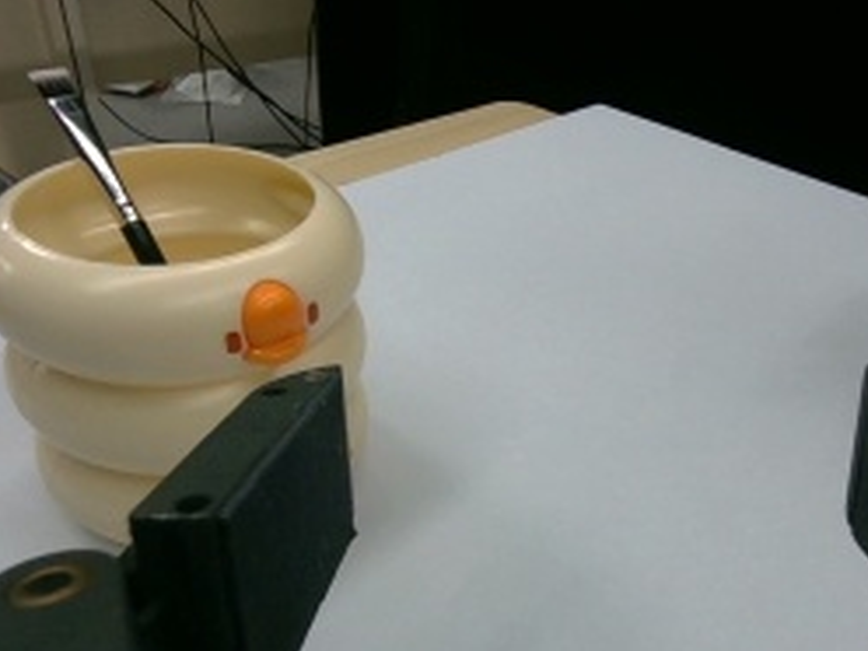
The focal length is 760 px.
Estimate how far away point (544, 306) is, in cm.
38.0
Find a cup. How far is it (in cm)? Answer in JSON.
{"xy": [166, 334], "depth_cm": 18.3}
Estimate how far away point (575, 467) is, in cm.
28.8
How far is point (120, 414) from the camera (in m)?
0.20
